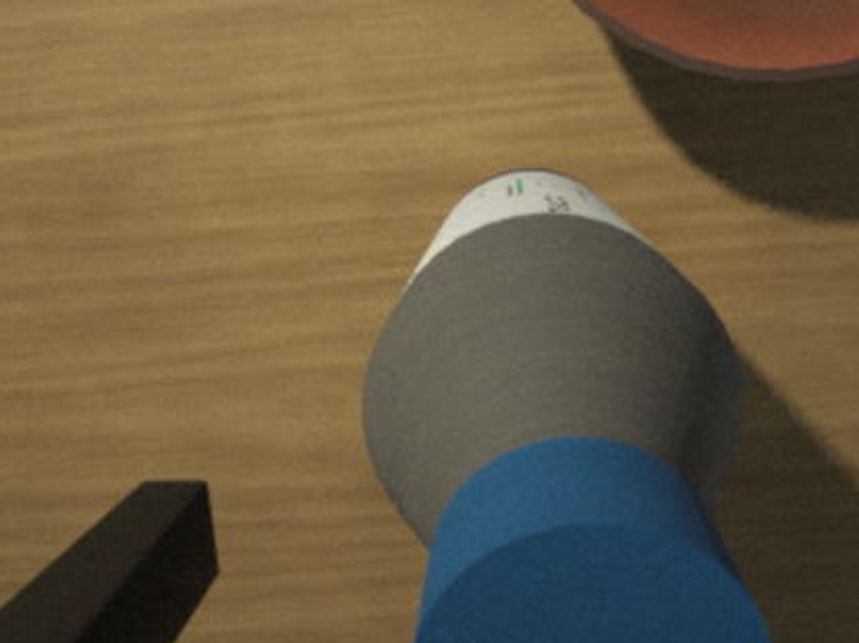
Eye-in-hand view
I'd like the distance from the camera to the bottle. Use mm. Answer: 47 millimetres
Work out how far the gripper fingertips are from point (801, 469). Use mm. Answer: 168 millimetres
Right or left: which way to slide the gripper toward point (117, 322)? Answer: left
